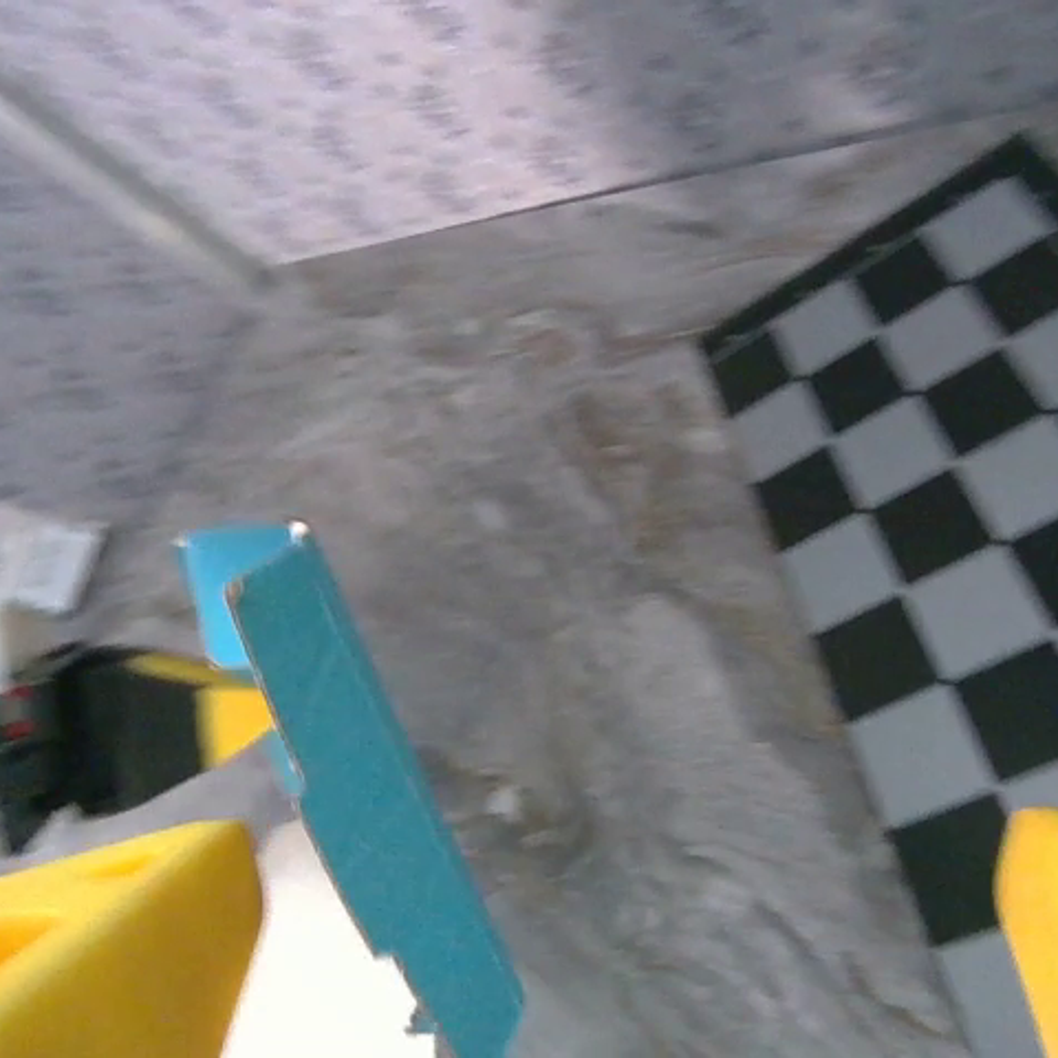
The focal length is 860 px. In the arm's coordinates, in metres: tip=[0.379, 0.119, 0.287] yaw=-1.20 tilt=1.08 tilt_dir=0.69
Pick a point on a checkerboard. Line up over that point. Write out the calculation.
Checkerboard: at (1043, 512)
Where the gripper would land: (1034, 986)
Offset right in the image ≈ 0.047 m
Offset up in the image ≈ 0.149 m
Image right, in the arm's axes = (cos(yaw), sin(yaw)) = (cos(-1.20), sin(-1.20)) = (0.362, -0.932)
Image up, in the arm's axes = (-sin(yaw), cos(yaw)) = (0.932, 0.362)
Move = offset right * image right + offset up * image up = 0.047 * (0.362, -0.932) + 0.149 * (0.932, 0.362) = (0.156, 0.010) m
New position = tip + move = (0.379, 0.119) + (0.156, 0.010) = (0.535, 0.129) m
Length of the move = sqrt(0.156^2 + 0.010^2) = 0.156 m
Lined up already (within 0.02 m)? 0.156 >= 0.02, so no
